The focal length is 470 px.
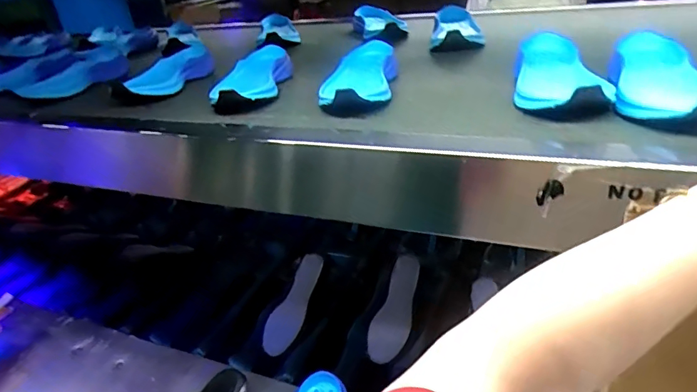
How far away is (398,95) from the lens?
2.074 feet

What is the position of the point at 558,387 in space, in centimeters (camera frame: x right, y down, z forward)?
(10.6, 9.7, 23.7)

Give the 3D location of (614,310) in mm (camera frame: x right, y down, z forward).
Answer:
(136, 58, 240)

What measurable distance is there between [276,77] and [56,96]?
1.443ft

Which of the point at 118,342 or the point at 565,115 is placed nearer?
the point at 565,115

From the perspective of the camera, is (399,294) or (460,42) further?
(399,294)

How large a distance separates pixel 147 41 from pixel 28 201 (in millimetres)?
777

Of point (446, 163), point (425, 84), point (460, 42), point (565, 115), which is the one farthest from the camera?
point (446, 163)

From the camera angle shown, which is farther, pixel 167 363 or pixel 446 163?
pixel 446 163

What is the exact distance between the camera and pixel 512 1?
153.5cm

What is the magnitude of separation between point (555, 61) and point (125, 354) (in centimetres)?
83.4

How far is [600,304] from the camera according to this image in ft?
0.788

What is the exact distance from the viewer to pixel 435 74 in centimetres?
71.6

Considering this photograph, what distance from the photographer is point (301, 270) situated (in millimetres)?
952

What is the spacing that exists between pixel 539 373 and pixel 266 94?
538 mm

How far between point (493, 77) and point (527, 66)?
0.129 meters

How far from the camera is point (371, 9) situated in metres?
1.123

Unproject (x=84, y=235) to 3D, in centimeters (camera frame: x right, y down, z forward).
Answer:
(-66.8, 9.9, 118.5)

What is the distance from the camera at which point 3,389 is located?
2.680 feet

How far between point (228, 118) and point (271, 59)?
0.146m

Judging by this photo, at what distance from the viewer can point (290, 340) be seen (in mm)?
873

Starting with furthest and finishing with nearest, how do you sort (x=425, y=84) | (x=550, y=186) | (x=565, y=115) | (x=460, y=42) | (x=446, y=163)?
(x=446, y=163) → (x=460, y=42) → (x=425, y=84) → (x=565, y=115) → (x=550, y=186)

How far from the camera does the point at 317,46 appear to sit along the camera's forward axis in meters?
1.091
